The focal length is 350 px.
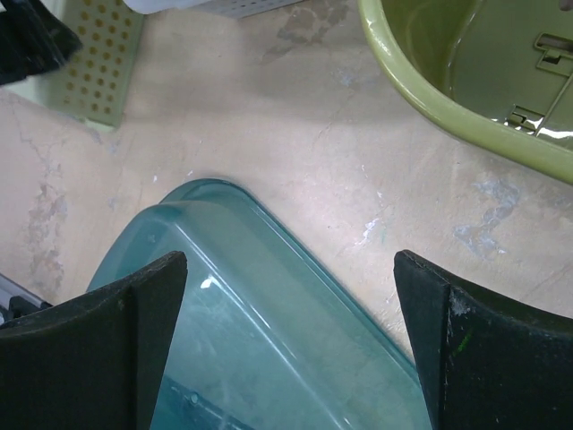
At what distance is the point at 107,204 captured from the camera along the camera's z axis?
45.3 centimetres

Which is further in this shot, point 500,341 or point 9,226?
point 9,226

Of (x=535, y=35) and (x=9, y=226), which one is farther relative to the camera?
(x=9, y=226)

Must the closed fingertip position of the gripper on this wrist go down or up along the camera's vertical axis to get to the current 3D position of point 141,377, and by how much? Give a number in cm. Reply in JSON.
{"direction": "down", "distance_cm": 3.2}

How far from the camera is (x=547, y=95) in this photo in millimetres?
225

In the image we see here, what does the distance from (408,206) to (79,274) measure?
17.75 inches

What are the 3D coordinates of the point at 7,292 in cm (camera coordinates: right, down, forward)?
(-46.9, 12.0, 57.1)

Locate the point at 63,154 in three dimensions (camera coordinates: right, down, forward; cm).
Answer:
(-32.5, -9.2, 49.3)

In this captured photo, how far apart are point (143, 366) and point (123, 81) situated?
41.4 centimetres

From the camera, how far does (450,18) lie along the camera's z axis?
22.9 centimetres

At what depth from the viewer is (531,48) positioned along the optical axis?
0.227m

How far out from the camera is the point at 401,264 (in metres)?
0.141

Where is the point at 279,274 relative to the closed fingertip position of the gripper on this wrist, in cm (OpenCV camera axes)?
(-1.0, 3.3, 16.3)

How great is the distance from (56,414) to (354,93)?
0.953ft

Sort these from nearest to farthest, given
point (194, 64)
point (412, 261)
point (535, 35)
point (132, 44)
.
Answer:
point (412, 261)
point (535, 35)
point (194, 64)
point (132, 44)

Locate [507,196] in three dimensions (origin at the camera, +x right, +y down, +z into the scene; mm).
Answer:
(155, -17, 251)

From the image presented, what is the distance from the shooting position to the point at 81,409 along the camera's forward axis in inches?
3.07

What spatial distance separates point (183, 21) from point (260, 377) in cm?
38.8

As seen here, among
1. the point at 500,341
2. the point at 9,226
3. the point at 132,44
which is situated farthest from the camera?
the point at 9,226

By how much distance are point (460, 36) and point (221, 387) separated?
0.390 m

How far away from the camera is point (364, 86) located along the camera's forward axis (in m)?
0.295

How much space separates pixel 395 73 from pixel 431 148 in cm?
16.7

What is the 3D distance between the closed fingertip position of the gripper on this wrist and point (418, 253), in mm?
167

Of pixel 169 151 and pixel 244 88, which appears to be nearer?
pixel 244 88

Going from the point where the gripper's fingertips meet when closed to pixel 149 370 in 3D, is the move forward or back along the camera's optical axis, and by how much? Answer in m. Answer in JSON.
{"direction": "back", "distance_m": 0.039}

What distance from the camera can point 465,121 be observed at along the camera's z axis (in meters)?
0.113

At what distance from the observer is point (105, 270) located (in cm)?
33.6
